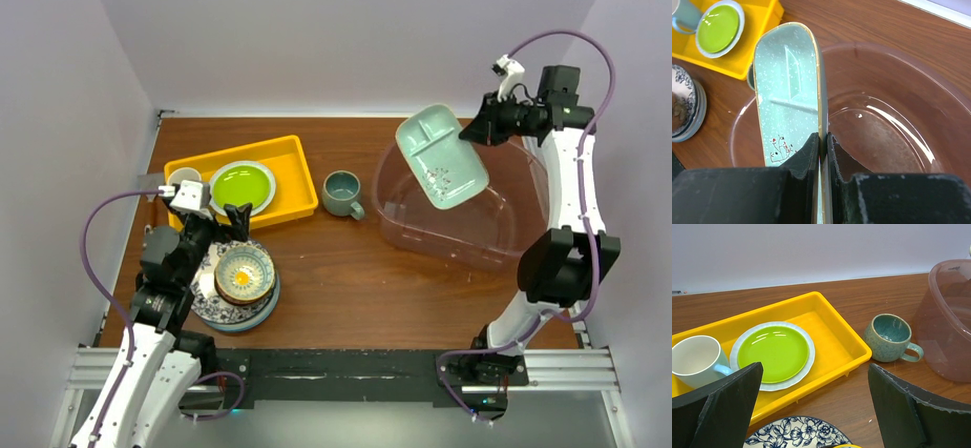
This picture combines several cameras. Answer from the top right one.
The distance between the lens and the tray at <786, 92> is 0.202 metres.
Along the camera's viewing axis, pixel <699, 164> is 0.539 metres out.
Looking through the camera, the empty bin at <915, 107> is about 0.328 metres away.
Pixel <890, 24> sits 0.417 metres from the camera.
